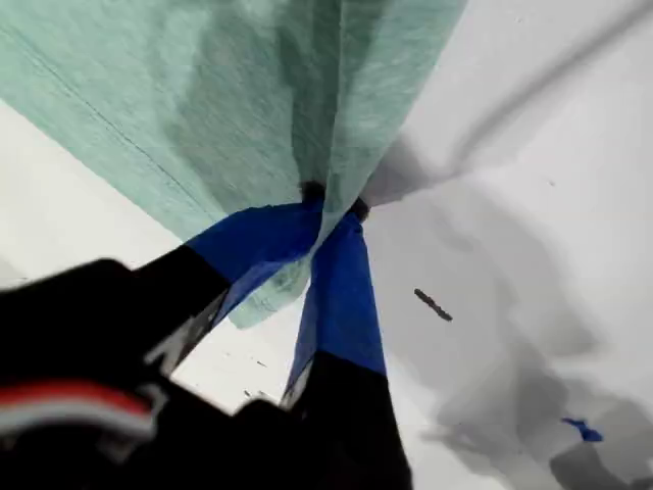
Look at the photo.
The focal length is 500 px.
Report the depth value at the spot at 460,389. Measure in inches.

7.8

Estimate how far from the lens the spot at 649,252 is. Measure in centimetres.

13.1

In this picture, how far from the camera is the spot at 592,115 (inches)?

4.4

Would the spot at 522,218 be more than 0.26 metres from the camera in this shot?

no

